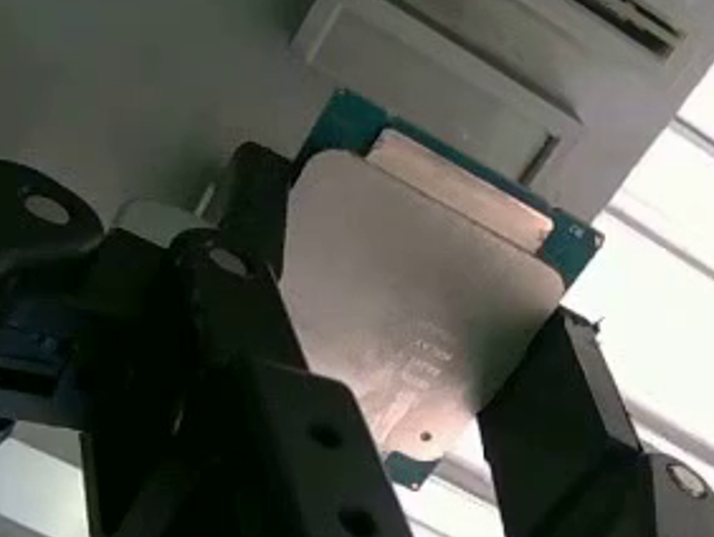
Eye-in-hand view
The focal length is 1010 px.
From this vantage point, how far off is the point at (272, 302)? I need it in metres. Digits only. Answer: 0.107
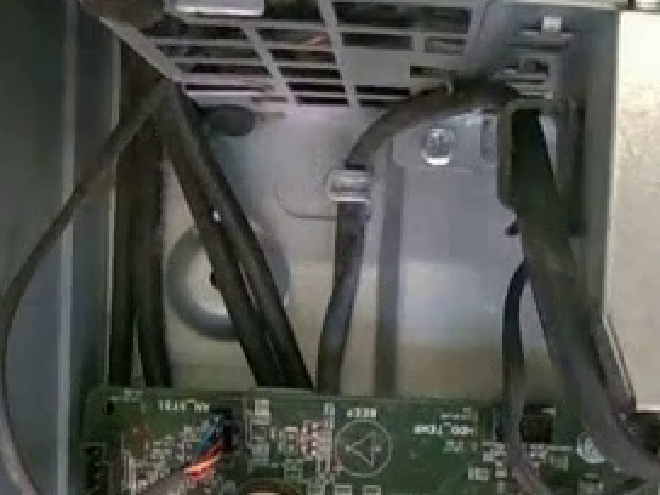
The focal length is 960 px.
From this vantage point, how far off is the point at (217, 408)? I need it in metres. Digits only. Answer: 0.212
